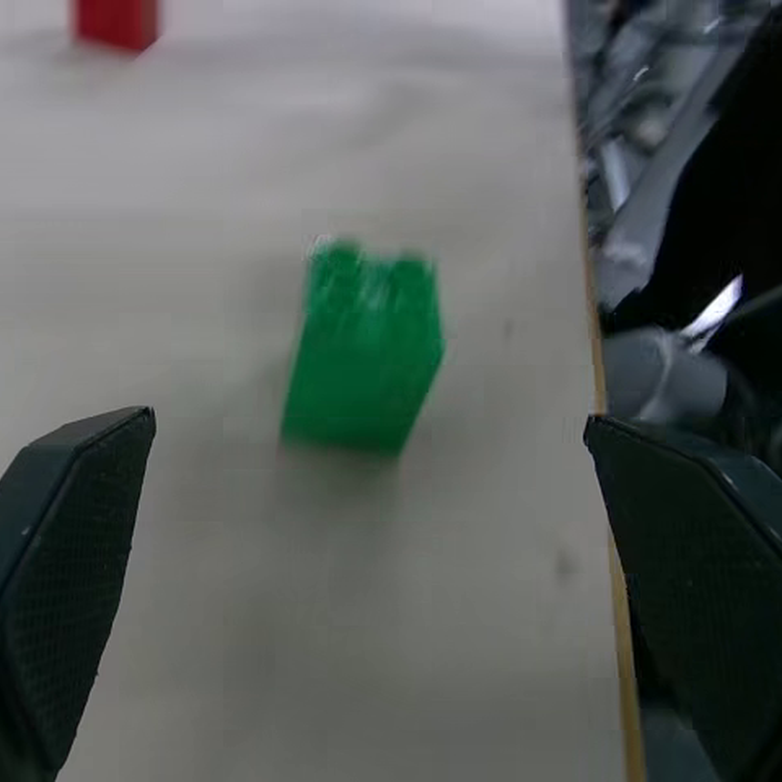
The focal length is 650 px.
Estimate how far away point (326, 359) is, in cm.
14.6
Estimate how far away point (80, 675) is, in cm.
7.2
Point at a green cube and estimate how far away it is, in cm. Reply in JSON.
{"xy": [369, 357], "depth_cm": 14.5}
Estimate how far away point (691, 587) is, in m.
0.074
